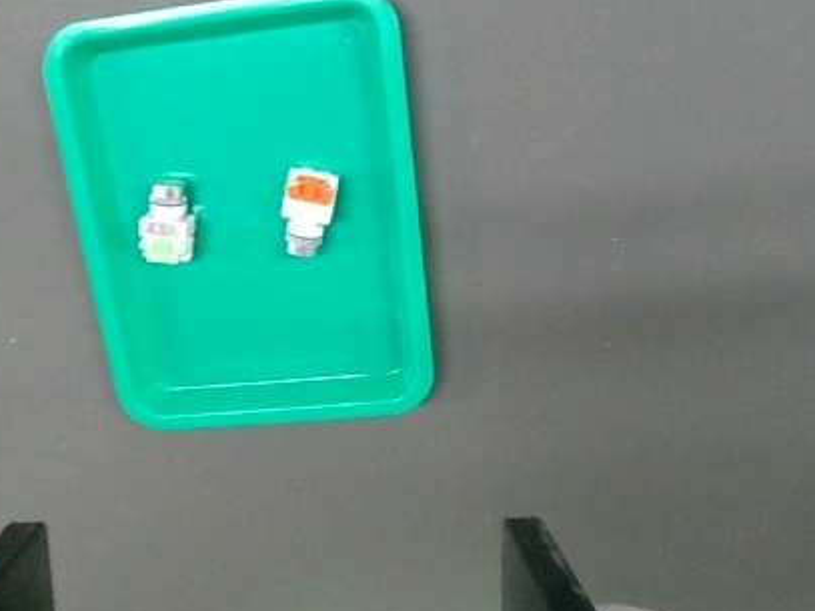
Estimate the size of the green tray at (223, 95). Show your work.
Real size: about 33.0 cm
Edges: (215, 2), (275, 420)
Size in pixels = sqrt((275 - 215)^2 + (420 - 2)^2) = 422 px
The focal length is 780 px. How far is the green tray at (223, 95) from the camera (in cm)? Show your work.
Depth = focal length * real size / size in pixels = 780 * 33.0 / 422 = 61.0 cm
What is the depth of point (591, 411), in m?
0.638
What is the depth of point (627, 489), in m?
0.656
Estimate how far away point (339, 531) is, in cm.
70.1
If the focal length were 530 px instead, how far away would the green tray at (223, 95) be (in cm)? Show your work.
Depth = focal length * real size / size in pixels = 530 * 33.0 / 422 = 41.4 cm
